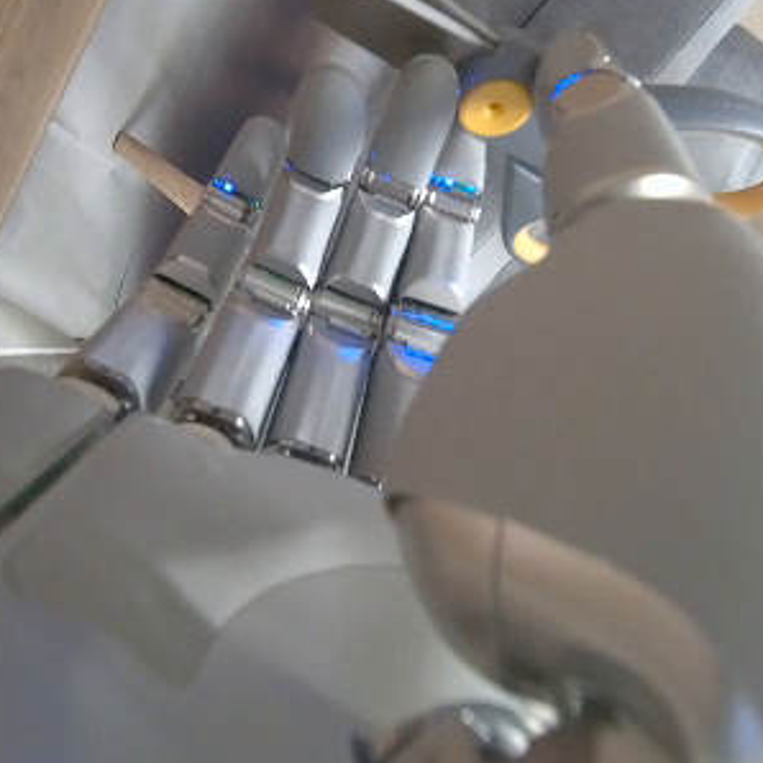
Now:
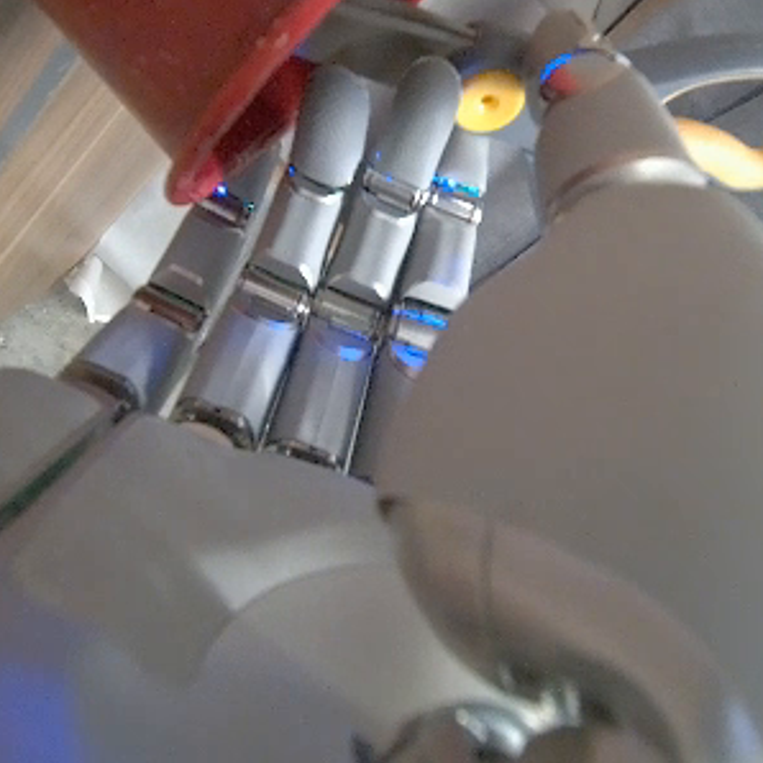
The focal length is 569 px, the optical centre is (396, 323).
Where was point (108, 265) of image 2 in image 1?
[2, 296]
